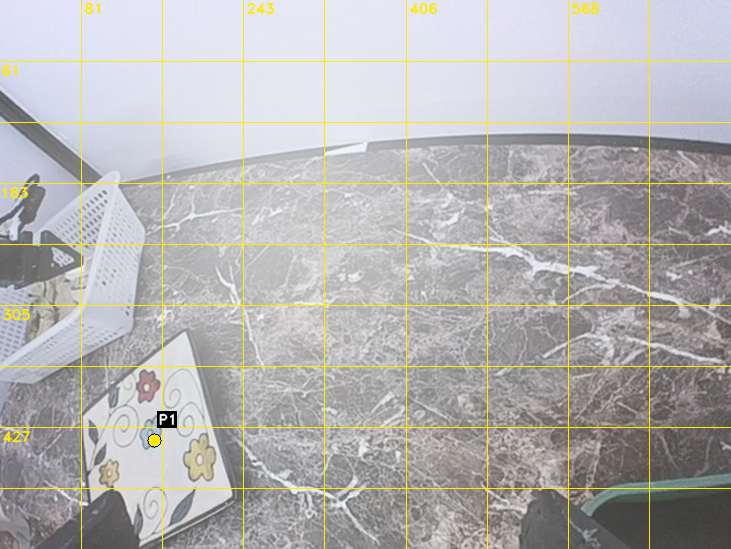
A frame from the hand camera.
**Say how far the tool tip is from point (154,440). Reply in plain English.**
Approximately 409 millimetres.

